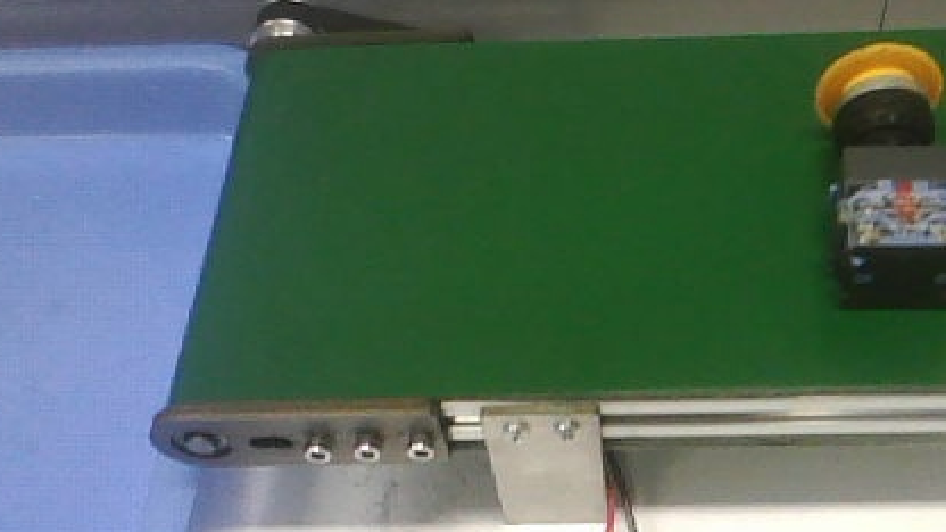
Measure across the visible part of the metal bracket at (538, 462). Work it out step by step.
Real span: about 3.2 cm
Opposite edges: (492, 462), (601, 462)
Span in pixels = 601 - 492 = 109 px
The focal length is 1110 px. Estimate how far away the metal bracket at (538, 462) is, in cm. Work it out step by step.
Distance from the camera = focal length * real span / span in pixels = 1110 * 3.2 / 109 = 32.6 cm
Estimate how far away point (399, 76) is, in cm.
37.7
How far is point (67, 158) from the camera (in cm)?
45.5
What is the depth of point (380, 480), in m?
0.374
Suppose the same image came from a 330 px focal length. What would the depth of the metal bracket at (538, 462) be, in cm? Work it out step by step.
Distance from the camera = focal length * real span / span in pixels = 330 * 3.2 / 109 = 9.7 cm
